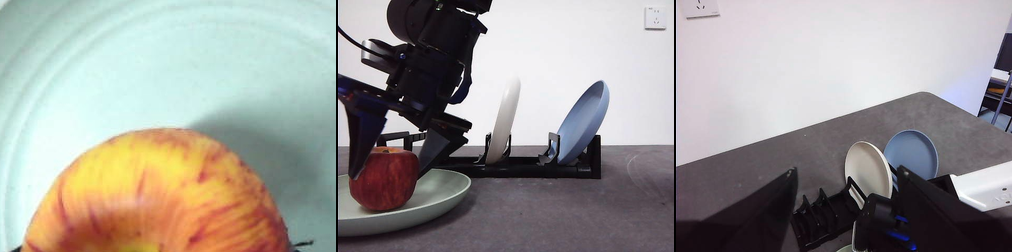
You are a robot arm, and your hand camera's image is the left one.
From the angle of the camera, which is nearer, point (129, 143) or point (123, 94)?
point (129, 143)

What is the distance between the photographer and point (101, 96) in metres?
0.174

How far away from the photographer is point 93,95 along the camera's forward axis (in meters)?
0.175

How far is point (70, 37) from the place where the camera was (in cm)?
17.1

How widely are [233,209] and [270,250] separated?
1.3 cm

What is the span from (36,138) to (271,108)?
90 mm

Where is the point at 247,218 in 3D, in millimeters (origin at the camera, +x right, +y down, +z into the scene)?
(17, 20, 99)

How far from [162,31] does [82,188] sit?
0.281 ft

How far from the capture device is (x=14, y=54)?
17.0cm

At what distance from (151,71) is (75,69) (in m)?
0.030

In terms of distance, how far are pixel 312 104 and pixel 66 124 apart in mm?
90

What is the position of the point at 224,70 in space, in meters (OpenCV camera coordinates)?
(0.020, -0.020, 0.166)

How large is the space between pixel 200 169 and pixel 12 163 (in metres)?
0.103

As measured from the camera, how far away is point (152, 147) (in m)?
0.105

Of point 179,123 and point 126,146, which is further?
point 179,123

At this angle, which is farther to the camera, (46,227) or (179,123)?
(179,123)

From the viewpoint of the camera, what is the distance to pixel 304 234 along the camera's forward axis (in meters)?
0.155

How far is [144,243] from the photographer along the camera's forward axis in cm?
10.0

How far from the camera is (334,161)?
6.09 inches

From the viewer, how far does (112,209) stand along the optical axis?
99 mm

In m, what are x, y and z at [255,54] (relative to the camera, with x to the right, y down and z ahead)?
(0.030, -0.025, 0.163)
